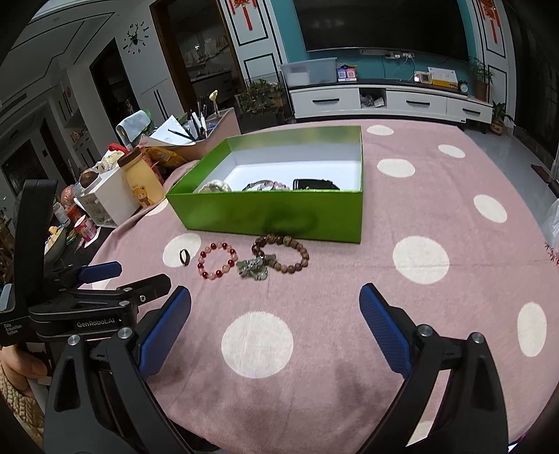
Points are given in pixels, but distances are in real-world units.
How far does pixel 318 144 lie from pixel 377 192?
0.475 ft

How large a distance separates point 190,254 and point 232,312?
12.5cm

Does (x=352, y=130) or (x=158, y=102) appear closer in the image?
(x=352, y=130)

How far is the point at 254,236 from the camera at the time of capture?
29.2cm

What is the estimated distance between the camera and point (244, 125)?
175.4 centimetres

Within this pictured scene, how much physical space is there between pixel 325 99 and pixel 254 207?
5.750ft

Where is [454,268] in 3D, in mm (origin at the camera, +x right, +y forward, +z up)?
(200, 177, -46)

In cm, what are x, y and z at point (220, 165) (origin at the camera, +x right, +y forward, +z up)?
(-11.3, 41.4, 12.5)

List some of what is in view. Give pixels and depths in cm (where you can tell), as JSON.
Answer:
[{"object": "long white media cabinet", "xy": [388, 99], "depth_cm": 140.2}, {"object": "big dark television", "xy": [380, 26]}, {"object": "antler wall clock", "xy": [133, 35]}, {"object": "polka-dot pink cloth", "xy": [419, 217], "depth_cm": 24.4}]

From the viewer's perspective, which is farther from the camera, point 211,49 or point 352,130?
point 211,49

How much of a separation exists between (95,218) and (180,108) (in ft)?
8.014

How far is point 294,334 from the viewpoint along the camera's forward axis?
183mm

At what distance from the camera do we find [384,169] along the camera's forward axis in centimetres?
33.8

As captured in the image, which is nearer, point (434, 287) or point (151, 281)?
point (151, 281)

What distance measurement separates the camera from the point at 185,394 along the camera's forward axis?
149mm

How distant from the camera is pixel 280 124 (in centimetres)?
178.7

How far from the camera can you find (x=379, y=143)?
1.364ft

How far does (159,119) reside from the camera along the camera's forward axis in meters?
2.426
